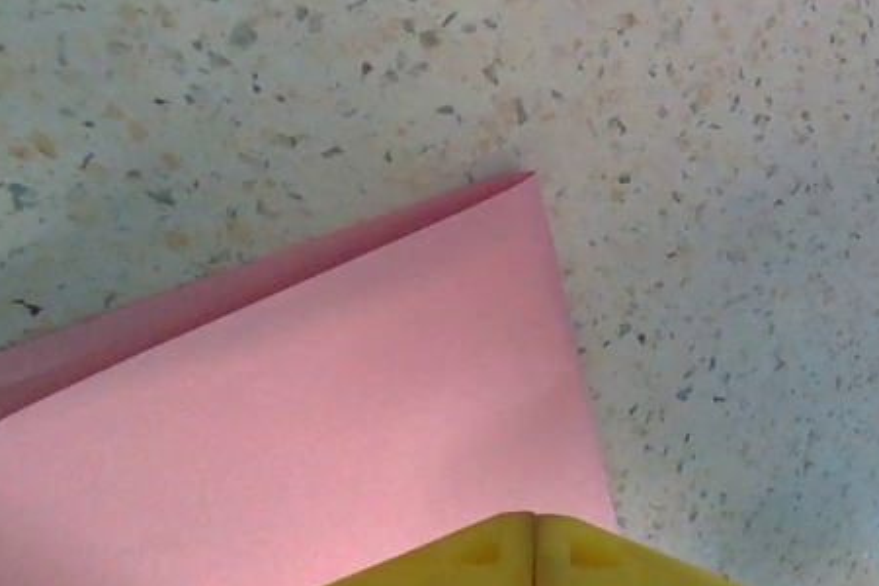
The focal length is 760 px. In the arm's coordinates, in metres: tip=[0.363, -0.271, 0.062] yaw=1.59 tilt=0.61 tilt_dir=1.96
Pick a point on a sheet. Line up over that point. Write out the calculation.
Sheet: pixel (368, 415)
Going straight down, the gripper lands at: (379, 409)
Offset right in the picture ≈ -0.002 m
Offset up in the picture ≈ 0.000 m
Picture right, in the arm's axes = (cos(yaw), sin(yaw)) = (cos(1.59), sin(1.59)) = (-0.019, 1.000)
Picture up, in the arm's axes = (-sin(yaw), cos(yaw)) = (-1.000, -0.019)
Move = offset right · picture right + offset up · picture up = -0.002 · (-0.019, 1.000) + 0.000 · (-1.000, -0.019) = (0.000, -0.002) m
New position = tip + move = (0.363, -0.271) + (0.000, -0.002) = (0.363, -0.273) m
Distance to move = √(0.000² + (-0.002)²) = 0.002 m
Lined up before moving (within 0.02 m)? 0.002 < 0.02, so yes
